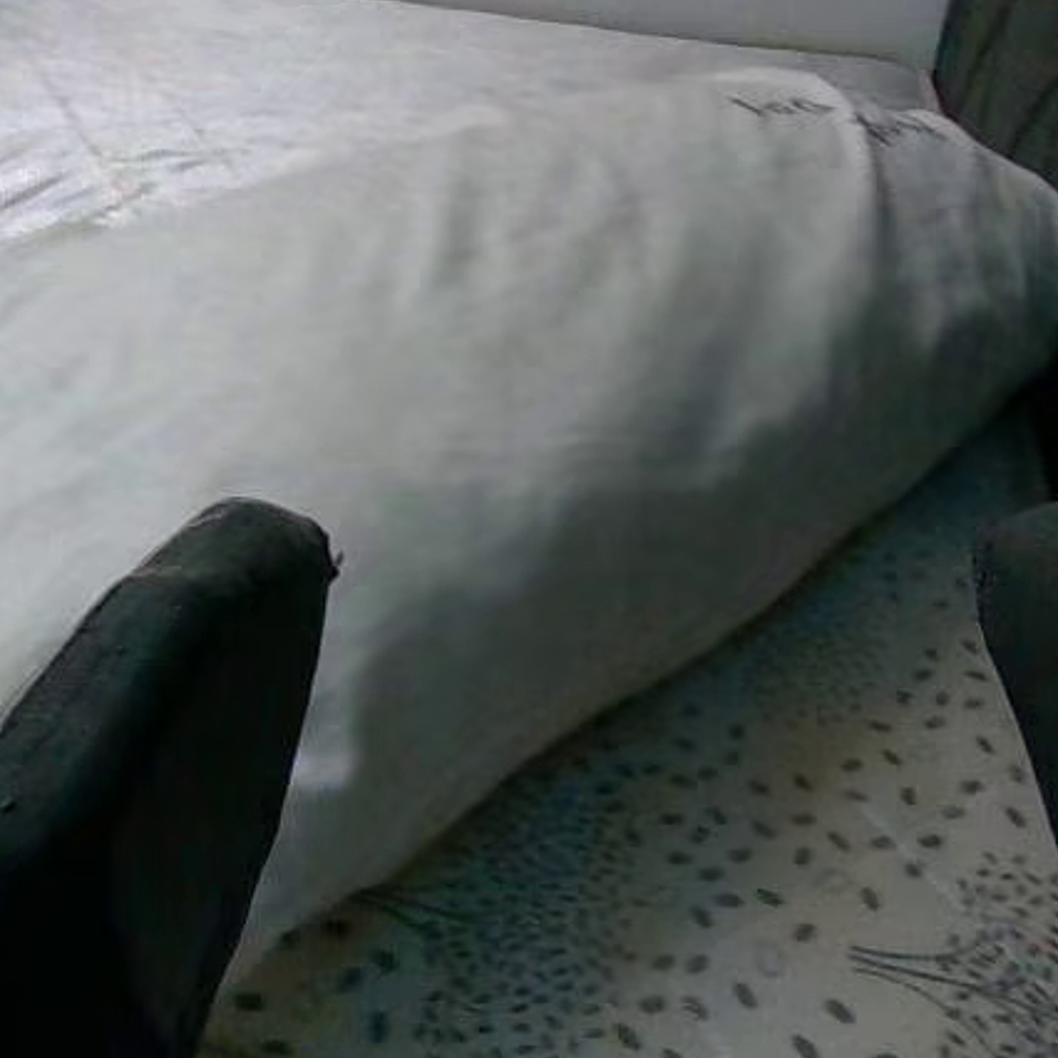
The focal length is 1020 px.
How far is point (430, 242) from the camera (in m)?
0.35
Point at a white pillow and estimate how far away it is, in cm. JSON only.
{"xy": [587, 361], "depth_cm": 32.0}
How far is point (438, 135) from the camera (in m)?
0.43
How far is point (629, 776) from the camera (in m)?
0.36
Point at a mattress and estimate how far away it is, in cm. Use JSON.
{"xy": [786, 870], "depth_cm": 33.5}
